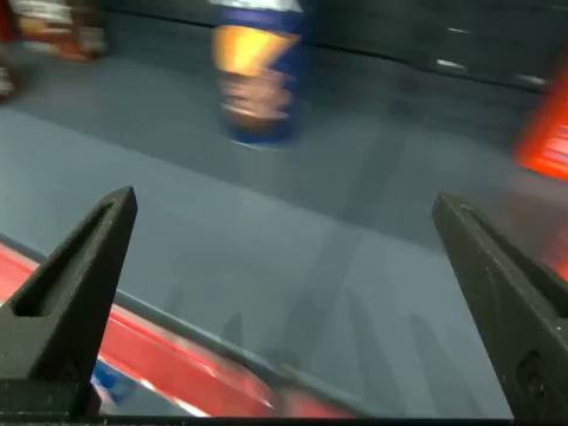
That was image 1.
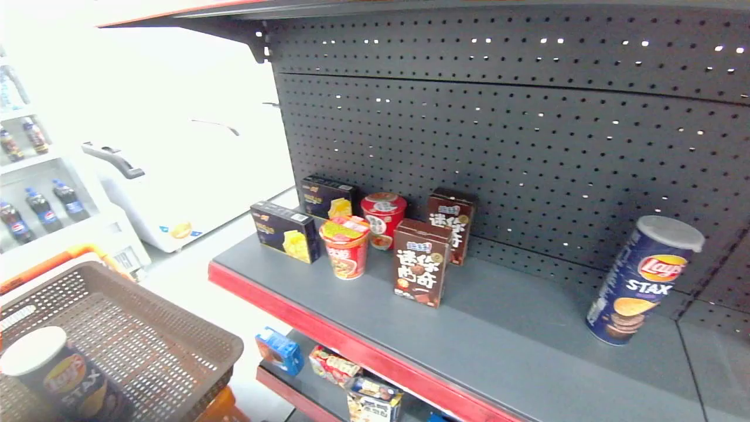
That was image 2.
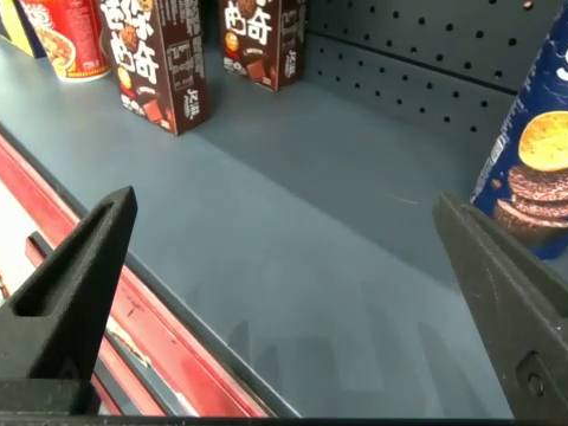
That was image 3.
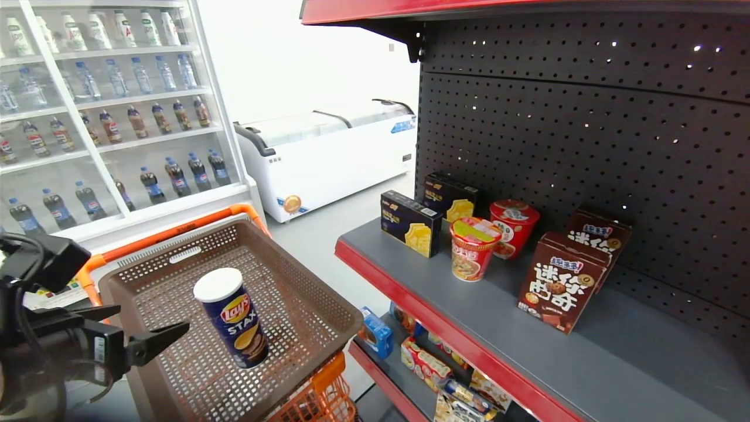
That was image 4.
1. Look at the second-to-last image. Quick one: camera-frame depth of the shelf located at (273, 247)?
Roughly 24.3 centimeters from the viewpoint.
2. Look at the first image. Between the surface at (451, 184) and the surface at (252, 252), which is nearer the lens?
Looks like the surface at (252, 252).
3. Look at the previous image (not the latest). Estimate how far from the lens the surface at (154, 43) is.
Roughly 28.8 centimeters from the viewpoint.
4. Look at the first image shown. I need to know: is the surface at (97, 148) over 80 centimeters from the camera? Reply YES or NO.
NO
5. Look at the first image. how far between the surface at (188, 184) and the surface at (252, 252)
Looks like 8.5 centimeters.
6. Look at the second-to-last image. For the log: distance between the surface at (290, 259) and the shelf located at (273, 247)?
About 1.4 centimeters.
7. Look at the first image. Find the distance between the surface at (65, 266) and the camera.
The surface at (65, 266) sits about 8.6 centimeters away.
